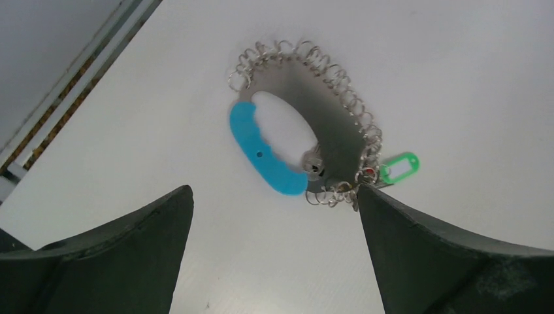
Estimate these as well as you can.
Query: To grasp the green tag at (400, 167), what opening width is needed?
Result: I'd say 2.4 centimetres.
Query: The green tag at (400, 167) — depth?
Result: The depth is 31.0 centimetres.
